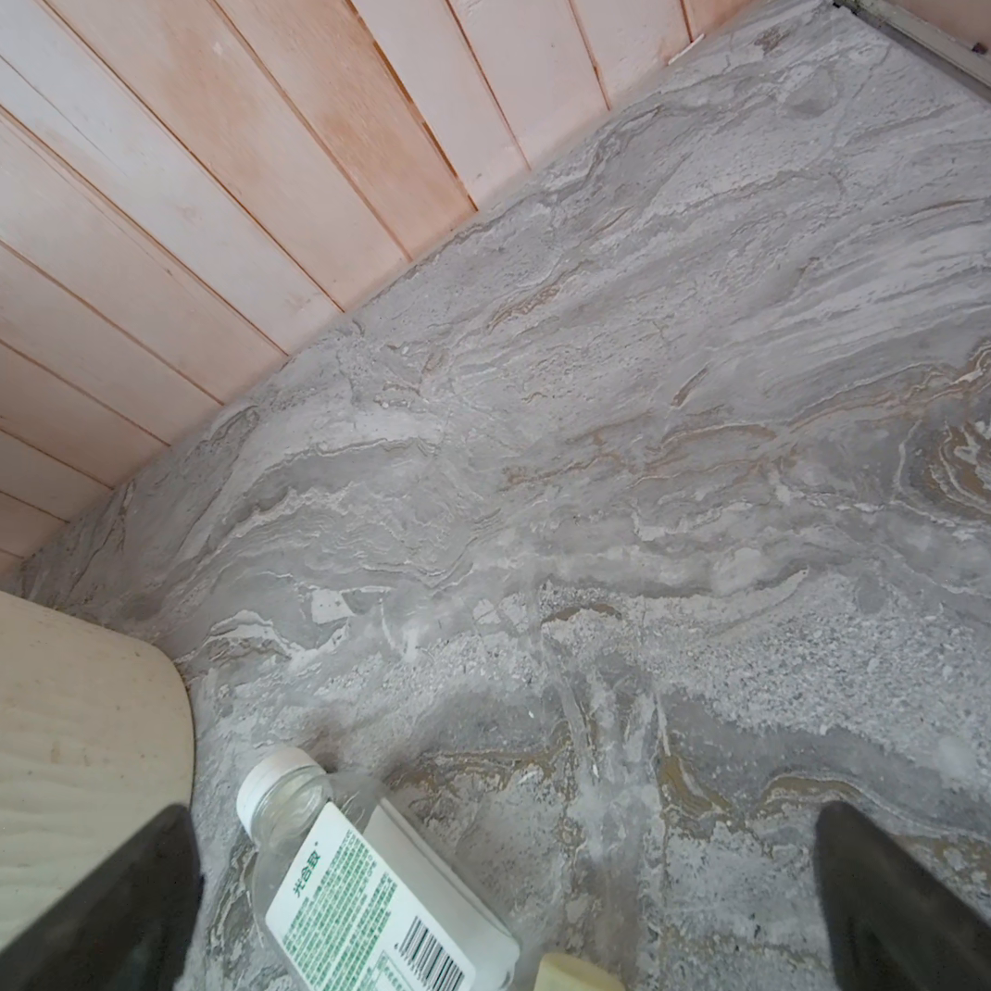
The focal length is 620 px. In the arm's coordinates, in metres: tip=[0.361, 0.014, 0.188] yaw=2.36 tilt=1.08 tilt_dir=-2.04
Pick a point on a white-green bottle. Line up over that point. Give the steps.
White-green bottle: pixel (369, 909)
Going straight down, the gripper lands at: (733, 852)
Offset right in the image ≈ -0.132 m
Offset up in the image ≈ -0.016 m
Image right, in the arm's axes = (cos(yaw), sin(yaw)) = (cos(2.36), sin(2.36)) = (-0.710, 0.704)
Image up, in the arm's axes = (-sin(yaw), cos(yaw)) = (-0.704, -0.710)
Move = offset right · image right + offset up · image up = -0.132 · (-0.710, 0.704) + (-0.016) · (-0.704, -0.710) = (0.105, -0.082) m
Target = tip + move = (0.361, 0.014) + (0.105, -0.082) = (0.466, -0.068) m
Distance to move = √(0.105² + (-0.082)²) = 0.133 m
Already lined up (within 0.02 m)? 0.133 ≥ 0.02, so no
